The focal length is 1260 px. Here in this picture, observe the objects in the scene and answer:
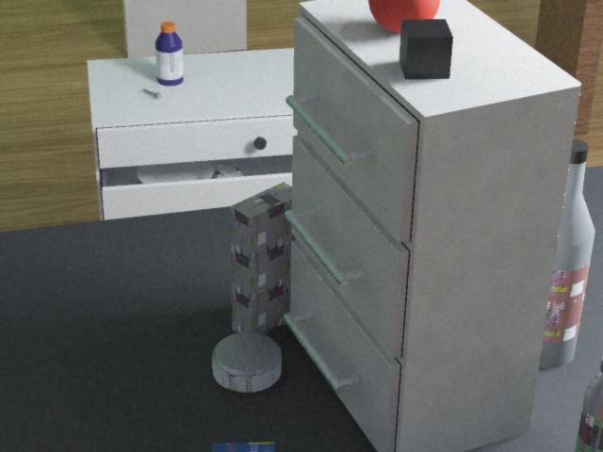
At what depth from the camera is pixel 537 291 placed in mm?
1376

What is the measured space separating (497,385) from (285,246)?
33.1 centimetres

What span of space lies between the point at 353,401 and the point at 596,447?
0.282m

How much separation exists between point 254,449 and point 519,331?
12.56 inches

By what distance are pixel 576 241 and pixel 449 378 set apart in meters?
0.244

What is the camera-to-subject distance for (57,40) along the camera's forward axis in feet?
13.247

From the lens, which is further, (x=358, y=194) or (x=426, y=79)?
(x=358, y=194)

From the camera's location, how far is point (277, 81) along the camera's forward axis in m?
2.728

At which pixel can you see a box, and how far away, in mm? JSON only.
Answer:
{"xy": [261, 260], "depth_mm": 1572}

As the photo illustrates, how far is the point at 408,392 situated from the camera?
1373mm

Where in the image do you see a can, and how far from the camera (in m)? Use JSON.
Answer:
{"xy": [246, 363], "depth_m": 1.539}

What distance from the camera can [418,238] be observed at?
49.75 inches

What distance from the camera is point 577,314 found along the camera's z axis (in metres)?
1.563

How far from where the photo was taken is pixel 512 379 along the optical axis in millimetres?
1433

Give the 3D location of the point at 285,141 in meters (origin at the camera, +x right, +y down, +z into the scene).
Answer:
(-0.032, -0.176, 2.633)

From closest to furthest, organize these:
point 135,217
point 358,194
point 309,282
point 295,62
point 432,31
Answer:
point 432,31, point 358,194, point 295,62, point 309,282, point 135,217

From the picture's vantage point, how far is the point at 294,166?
1.501 meters

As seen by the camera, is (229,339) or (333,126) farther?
(229,339)

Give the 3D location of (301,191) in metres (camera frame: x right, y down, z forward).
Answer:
(0.001, -0.041, 1.496)
